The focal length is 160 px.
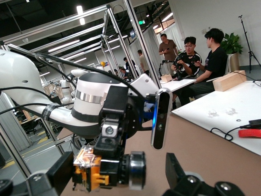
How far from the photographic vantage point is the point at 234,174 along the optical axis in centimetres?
55.6

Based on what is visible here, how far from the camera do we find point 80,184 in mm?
148

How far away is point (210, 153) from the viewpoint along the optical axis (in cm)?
69.4

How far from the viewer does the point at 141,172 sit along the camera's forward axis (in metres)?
0.142

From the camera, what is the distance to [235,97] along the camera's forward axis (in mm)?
1108

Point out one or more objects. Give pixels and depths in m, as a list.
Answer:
- switch (90, 170): 0.141 m

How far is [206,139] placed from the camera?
802 millimetres

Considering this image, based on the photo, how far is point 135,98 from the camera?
23.4 cm

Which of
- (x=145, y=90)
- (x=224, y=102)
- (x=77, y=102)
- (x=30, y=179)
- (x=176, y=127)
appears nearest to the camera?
(x=30, y=179)

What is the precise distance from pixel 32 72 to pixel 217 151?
760 mm

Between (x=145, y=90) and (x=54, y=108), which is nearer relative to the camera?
(x=145, y=90)

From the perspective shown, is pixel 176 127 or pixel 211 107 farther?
pixel 211 107

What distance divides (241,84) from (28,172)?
1.880m

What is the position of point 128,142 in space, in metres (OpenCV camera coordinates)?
(-0.023, 0.308, 1.104)

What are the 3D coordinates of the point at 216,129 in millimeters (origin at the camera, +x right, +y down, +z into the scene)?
(458, 166, 842)

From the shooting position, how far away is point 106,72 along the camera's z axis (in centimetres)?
25.8

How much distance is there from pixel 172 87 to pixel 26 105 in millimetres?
2084

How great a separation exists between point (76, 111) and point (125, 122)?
16.9cm
